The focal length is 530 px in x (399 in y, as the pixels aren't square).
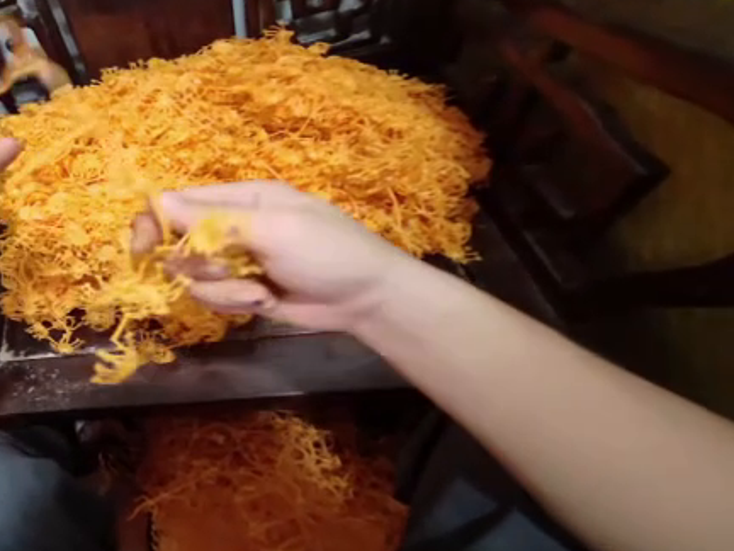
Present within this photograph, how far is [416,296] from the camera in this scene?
0.262 metres

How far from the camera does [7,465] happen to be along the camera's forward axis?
0.290 metres

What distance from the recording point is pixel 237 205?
24.9 centimetres

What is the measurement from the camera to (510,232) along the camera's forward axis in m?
0.614

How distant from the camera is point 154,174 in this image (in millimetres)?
452

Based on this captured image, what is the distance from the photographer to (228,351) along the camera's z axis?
0.527 m

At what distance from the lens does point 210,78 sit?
1.624 feet

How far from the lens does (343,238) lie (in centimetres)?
24.2
